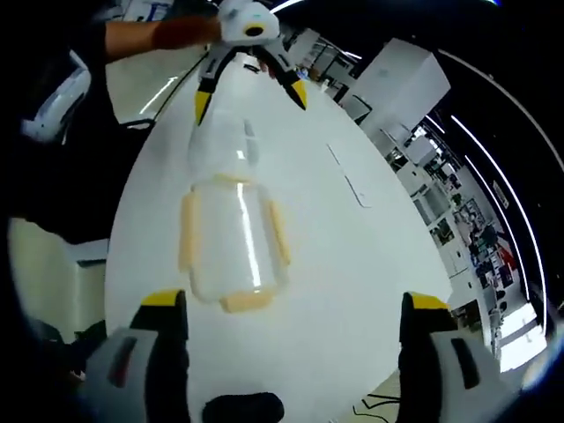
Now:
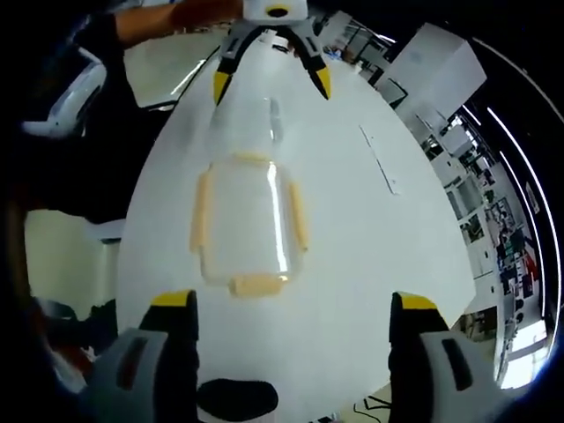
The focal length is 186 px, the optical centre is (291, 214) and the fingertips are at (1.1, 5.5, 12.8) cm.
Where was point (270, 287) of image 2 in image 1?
[259, 301]
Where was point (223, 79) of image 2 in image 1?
[204, 99]
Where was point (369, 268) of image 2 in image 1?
[349, 277]
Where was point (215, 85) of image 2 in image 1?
[196, 104]
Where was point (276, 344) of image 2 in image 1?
[272, 355]
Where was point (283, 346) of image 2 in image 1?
[279, 357]
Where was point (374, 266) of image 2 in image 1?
[354, 275]
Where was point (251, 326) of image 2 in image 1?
[246, 340]
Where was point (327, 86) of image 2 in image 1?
[303, 99]
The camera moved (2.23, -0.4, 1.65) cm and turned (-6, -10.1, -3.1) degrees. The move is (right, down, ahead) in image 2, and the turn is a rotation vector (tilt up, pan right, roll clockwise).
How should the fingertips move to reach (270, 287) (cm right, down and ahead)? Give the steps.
Match in image 1: (259, 301)
Lens distortion: too large to triangulate
Depth by eye ≈ 23.0 cm
Right of the camera ≈ -2.8 cm
Down from the camera ≈ 9.6 cm
Offset = (right, down, depth) - fingertips = (-2.8, 9.6, 23.0) - (1.1, 5.5, 12.8) = (-3.9, 4.1, 10.2) cm
Between the fingers? no
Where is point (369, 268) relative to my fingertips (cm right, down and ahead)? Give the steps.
Match in image 1: (349, 277)
Lens distortion: too large to triangulate
Depth by eye ≈ 31.0 cm
Right of the camera ≈ 14.3 cm
Down from the camera ≈ 10.0 cm
Offset = (right, down, depth) - fingertips = (14.3, 10.0, 31.0) - (1.1, 5.5, 12.8) = (13.2, 4.5, 18.2) cm
Between the fingers? no
